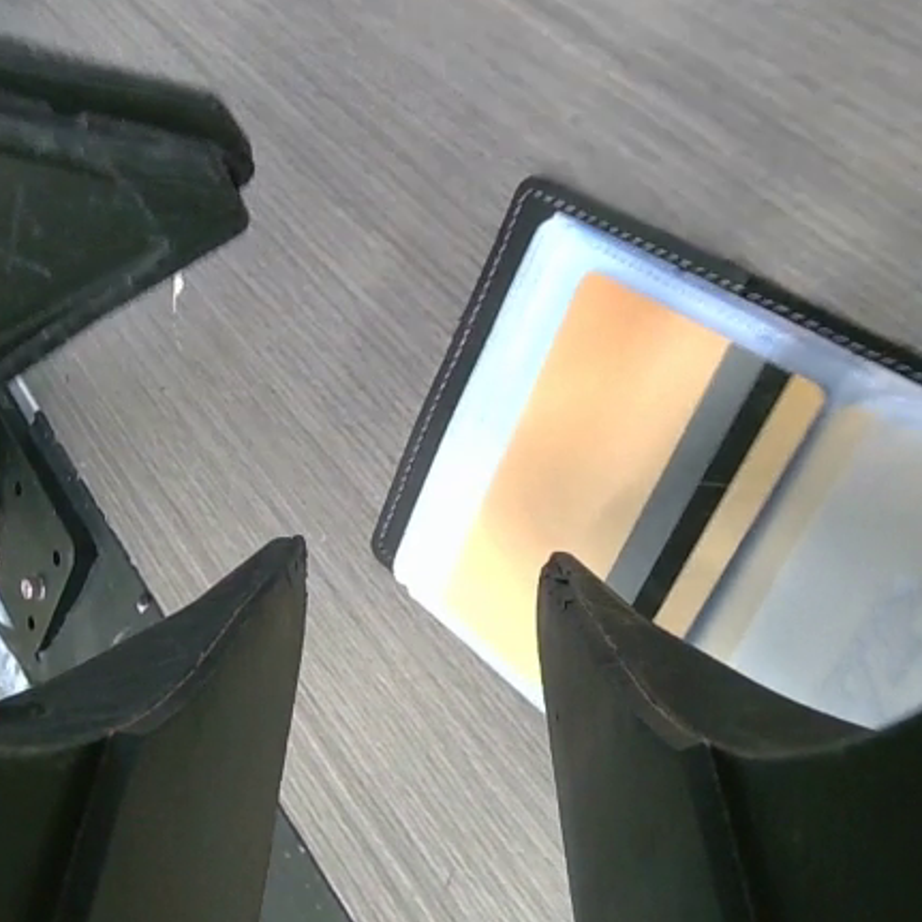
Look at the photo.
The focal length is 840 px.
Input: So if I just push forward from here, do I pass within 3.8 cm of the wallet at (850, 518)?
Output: nope
